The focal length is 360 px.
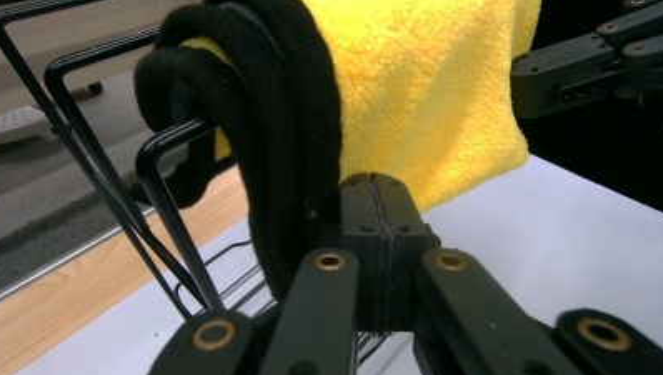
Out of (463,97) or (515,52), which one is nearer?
(463,97)

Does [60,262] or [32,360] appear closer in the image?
[32,360]

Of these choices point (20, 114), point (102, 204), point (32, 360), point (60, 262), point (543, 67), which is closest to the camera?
point (543, 67)

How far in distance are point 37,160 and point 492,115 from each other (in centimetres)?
172.2

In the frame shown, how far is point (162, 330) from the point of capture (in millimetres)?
310

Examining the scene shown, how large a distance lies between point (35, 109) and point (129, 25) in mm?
628

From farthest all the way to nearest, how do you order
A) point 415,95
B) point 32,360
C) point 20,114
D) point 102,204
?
point 20,114, point 102,204, point 32,360, point 415,95

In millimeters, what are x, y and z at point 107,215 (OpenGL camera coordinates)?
(-745, -94, -1197)

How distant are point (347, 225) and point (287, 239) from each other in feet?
0.073

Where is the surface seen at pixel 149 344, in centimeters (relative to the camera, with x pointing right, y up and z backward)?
(-15.2, -13.1, -30.2)

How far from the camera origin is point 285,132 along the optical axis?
10.0 centimetres

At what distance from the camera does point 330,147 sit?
9.6 cm

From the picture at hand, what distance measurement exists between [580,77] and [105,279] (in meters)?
0.419

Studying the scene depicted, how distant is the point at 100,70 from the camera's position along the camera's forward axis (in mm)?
1193

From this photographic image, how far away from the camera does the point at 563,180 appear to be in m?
0.455

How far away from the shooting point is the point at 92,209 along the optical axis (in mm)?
1214

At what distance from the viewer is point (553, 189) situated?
1.454 feet

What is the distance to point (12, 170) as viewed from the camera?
1338 mm

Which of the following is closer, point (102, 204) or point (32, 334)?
point (32, 334)

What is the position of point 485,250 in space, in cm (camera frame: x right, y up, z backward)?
(16.0, -6.6, -37.6)

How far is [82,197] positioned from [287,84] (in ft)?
4.705

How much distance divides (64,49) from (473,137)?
1.334 m

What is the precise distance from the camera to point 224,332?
57mm
